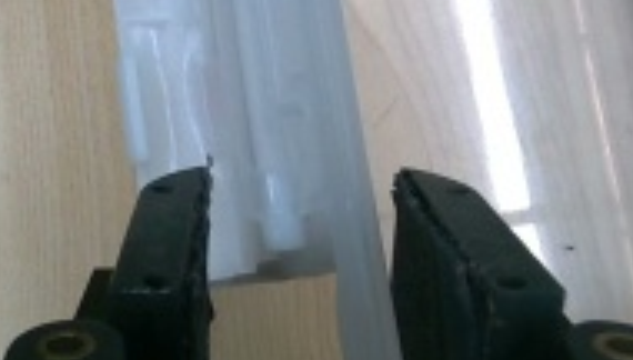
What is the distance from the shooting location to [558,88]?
17.9cm

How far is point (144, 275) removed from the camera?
74 millimetres

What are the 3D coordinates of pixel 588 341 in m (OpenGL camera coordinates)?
(0.026, -0.016, -0.073)

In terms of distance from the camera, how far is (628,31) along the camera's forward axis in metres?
0.180

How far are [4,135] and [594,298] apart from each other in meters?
0.150

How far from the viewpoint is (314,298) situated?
176 mm

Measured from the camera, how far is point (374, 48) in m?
0.181

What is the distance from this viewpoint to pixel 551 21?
0.593 ft

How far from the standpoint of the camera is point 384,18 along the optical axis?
182 mm

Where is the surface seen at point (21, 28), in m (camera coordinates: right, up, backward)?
(-0.078, 0.040, -0.185)

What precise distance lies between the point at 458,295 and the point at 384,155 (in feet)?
0.333

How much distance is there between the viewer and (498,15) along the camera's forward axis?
7.14 inches

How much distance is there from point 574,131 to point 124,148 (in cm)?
10.9

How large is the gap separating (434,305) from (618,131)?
11.1 centimetres
